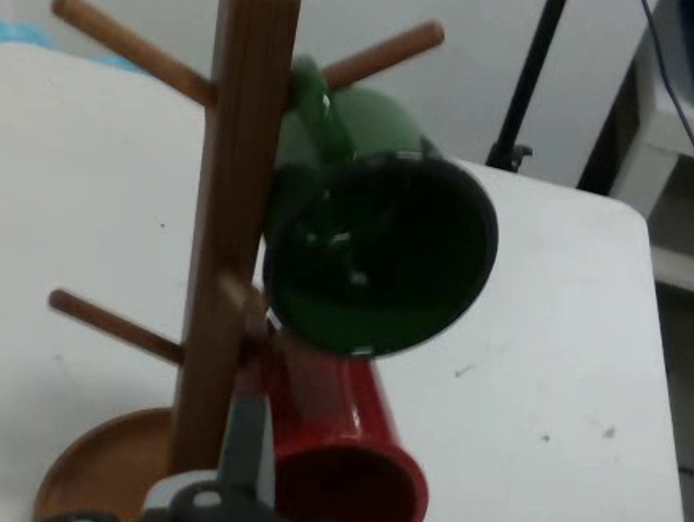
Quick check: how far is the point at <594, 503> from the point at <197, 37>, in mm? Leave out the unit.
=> 818
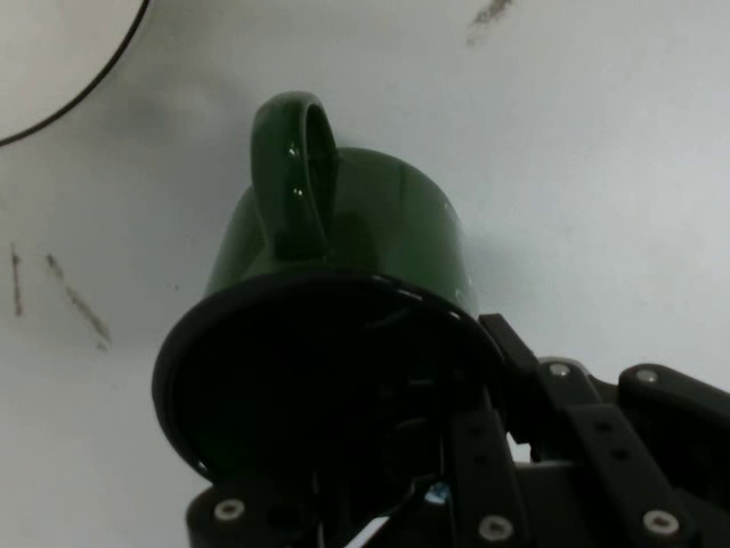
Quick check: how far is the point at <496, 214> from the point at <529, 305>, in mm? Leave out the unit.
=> 41
